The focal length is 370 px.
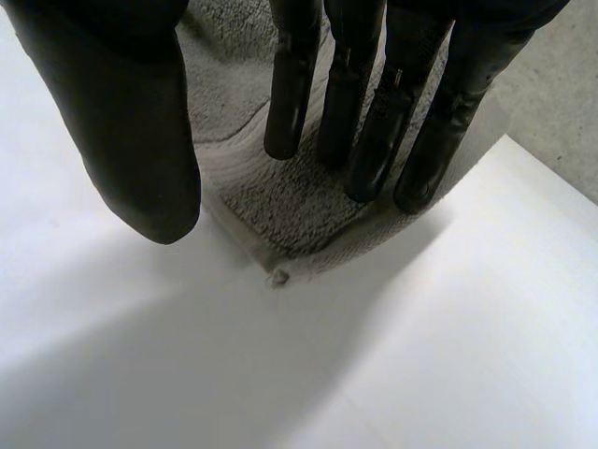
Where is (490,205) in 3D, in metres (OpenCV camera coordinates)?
(0.195, -0.016, 0.368)

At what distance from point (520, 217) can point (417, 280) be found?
0.183 metres

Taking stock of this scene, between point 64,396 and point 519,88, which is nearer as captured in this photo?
point 64,396

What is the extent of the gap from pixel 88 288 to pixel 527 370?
27.6cm

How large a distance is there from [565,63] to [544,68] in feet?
0.077

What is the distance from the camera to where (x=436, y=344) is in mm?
235

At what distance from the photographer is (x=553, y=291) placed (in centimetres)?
31.5

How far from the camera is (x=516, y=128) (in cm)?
53.7

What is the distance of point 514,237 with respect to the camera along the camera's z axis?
347 millimetres

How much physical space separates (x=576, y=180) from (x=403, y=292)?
16.64 inches

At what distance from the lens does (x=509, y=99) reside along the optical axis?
53.3cm

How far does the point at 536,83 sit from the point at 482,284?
1.235ft

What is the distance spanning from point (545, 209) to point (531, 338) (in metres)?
0.207

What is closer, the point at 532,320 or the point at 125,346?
the point at 125,346

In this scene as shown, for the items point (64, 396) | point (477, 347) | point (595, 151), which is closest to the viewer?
point (64, 396)

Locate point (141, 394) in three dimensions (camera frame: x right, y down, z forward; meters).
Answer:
(-0.071, 0.079, 0.167)

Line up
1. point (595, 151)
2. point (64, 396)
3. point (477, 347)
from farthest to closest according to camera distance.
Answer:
point (595, 151) > point (477, 347) > point (64, 396)

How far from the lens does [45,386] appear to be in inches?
6.23

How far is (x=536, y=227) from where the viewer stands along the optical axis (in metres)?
0.373

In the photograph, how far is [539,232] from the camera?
14.50 inches

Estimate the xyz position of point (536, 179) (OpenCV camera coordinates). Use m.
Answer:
(0.308, -0.054, 0.466)

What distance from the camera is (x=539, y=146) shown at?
0.525m
